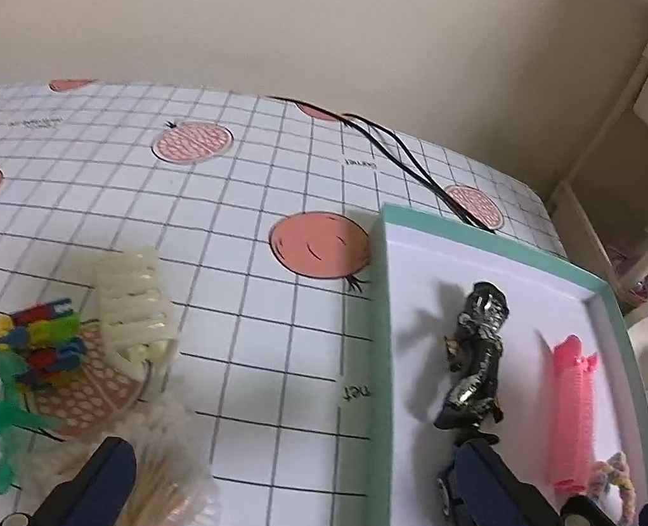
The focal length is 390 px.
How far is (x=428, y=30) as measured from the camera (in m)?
0.38

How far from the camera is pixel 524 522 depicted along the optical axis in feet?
0.20

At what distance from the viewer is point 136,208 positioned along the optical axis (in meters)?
0.24

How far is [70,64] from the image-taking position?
40.2 centimetres

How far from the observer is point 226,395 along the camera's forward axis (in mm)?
176

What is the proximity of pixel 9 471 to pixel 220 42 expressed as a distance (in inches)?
18.32

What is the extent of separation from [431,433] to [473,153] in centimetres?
41.8

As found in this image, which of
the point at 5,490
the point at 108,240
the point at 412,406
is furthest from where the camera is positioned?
the point at 108,240

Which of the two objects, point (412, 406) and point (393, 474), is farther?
point (412, 406)

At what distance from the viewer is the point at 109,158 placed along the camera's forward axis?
271 mm

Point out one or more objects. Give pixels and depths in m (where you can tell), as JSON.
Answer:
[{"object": "black toy car", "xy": [463, 521]}, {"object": "pink hair roller", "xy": [572, 404], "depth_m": 0.202}, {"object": "black cable", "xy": [425, 177]}, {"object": "tablecloth", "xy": [105, 182], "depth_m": 0.253}]

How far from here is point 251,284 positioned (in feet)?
0.73

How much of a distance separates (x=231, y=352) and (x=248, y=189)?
0.441 feet

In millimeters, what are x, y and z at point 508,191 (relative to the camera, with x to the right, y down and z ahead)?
(210, -88, 406)

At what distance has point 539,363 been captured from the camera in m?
0.24

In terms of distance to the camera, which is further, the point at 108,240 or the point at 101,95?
the point at 101,95

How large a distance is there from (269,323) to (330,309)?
3.8 cm

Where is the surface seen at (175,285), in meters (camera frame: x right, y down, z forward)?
(-0.084, 0.011, 0.210)
